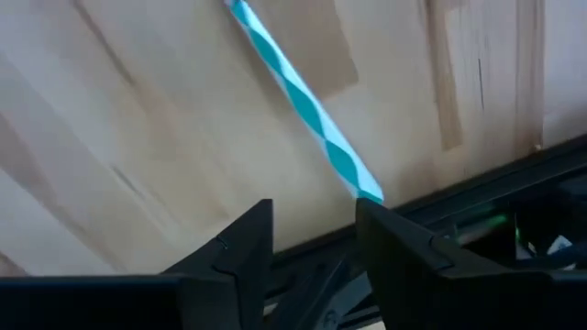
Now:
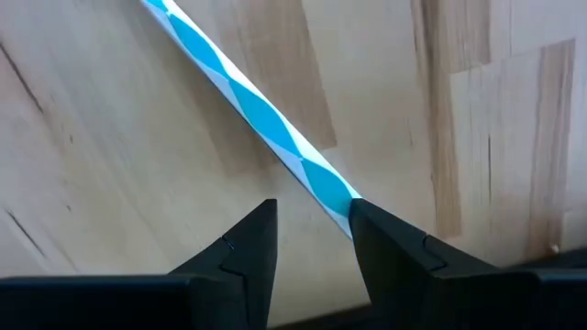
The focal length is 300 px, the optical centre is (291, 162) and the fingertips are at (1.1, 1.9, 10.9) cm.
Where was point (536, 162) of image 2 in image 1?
[518, 76]
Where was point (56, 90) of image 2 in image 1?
[142, 64]
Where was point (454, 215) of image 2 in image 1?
[455, 130]
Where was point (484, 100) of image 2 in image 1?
[473, 29]
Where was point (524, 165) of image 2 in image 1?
[508, 79]
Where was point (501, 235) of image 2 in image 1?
[493, 141]
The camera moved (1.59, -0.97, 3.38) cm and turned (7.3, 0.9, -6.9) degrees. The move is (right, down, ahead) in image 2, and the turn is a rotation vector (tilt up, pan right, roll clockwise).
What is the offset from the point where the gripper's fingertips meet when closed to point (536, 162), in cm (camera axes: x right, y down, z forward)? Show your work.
Match in image 1: (518, 76)
Lens distortion: small
Without the rotation = (518, 76) rotated by (-7.3, -0.9, 6.9) degrees = (512, 143)
Disparity in x = 512 - 536 = -24 px
Pixels from centre = 512 - 291 = 221 px
Depth = (focal length * move right - pixels from centre * move ahead) / disparity = (300 * 1.59 - 221 * 3.38) / (-24) = (477 - 746.98) / (-24) = -269.98 / (-24) = 11.2 cm
Right of the camera ≈ 9.3 cm
Down from the camera ≈ 0.0 cm
Offset = (right, down, depth) - fingertips = (9.3, 0.0, 11.2) - (1.1, 1.9, 10.9) = (8.2, -1.9, 0.3) cm
Between the fingers? no
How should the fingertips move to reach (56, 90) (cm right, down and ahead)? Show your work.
Match in image 1: (142, 64)
Lens distortion: small
Without the rotation = (142, 64) rotated by (-7.3, -0.9, 6.9) degrees = (152, 87)
Disparity in x = 152 - 56 = 96 px
Pixels from centre = 152 - 291 = -139 px
Depth = (focal length * move right - pixels from centre * move ahead) / disparity = (300 * 1.59 - (-139) * 3.38) / 96 = (477 - (-469.82)) / 96 = 946.82 / 96 = 9.9 cm
Right of the camera ≈ -7.9 cm
Down from the camera ≈ -2.4 cm
Offset = (right, down, depth) - fingertips = (-7.9, -2.4, 9.9) - (1.1, 1.9, 10.9) = (-9.0, -4.3, -1.0) cm
Between the fingers? no
